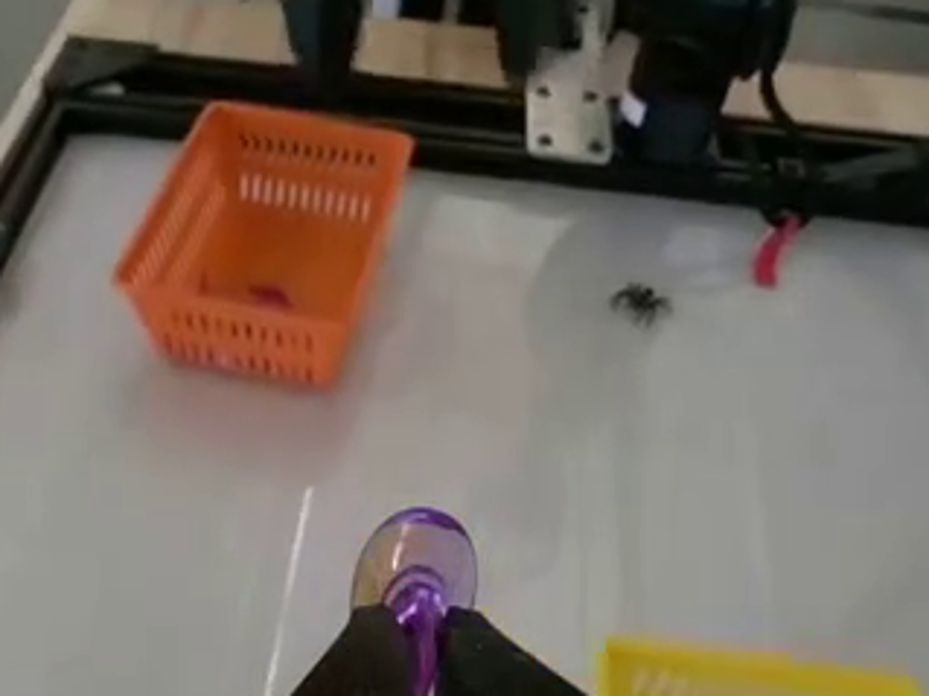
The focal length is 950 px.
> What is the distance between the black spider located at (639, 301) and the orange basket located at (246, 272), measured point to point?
About 0.211 m.
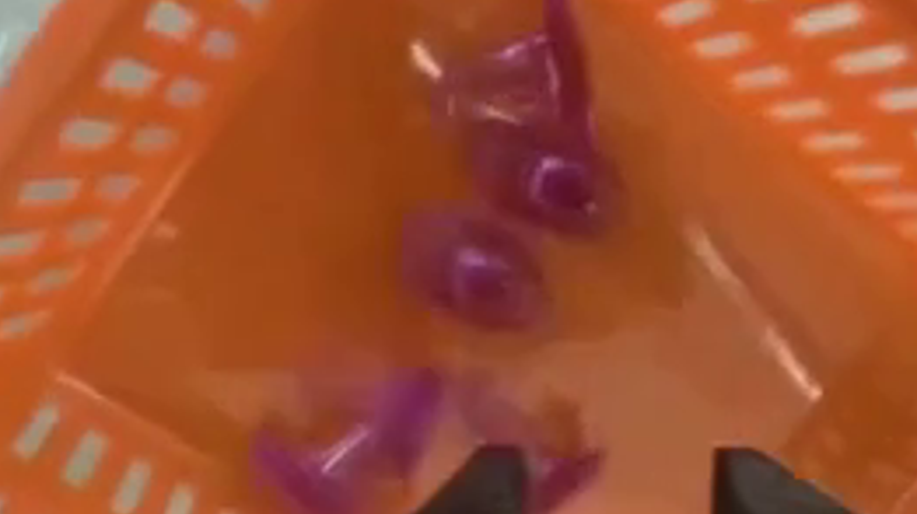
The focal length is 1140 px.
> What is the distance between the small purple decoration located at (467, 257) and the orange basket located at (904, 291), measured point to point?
About 0.070 m.
